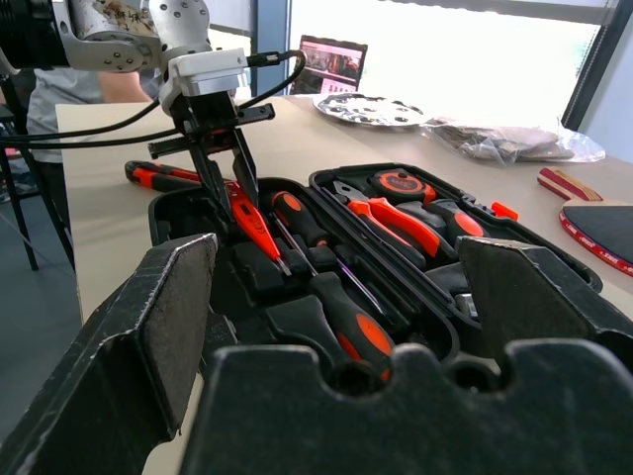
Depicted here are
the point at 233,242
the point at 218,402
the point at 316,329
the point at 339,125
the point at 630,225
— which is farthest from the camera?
the point at 339,125

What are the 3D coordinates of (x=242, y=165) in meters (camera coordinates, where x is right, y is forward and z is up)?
(-0.057, 0.327, 0.059)

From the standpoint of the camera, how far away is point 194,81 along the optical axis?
26.0cm

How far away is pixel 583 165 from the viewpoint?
59.9 cm

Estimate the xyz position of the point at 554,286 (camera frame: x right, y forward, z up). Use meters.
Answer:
(0.041, 0.066, -0.009)

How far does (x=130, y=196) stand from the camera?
38.2 centimetres

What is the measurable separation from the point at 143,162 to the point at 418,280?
0.308m

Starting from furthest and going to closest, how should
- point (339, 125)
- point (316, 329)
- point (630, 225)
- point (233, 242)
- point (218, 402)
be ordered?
point (339, 125)
point (630, 225)
point (233, 242)
point (316, 329)
point (218, 402)

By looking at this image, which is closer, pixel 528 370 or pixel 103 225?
pixel 528 370

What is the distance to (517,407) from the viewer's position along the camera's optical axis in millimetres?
44

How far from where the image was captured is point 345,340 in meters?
0.225

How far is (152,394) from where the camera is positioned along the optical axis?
0.062 m

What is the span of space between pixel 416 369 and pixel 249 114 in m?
0.315

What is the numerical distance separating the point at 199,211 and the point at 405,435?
318 millimetres

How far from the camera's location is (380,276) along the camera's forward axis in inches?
10.77

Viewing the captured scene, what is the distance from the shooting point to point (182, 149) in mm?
336

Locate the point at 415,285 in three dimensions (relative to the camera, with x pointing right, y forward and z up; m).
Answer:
(0.071, 0.264, -0.033)

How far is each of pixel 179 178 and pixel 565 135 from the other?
0.563 metres

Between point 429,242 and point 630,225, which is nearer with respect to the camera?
point 429,242

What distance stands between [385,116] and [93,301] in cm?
59.2

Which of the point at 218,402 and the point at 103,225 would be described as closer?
the point at 218,402

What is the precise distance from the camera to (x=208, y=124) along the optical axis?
0.992ft

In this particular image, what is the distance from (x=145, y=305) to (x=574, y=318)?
0.220ft
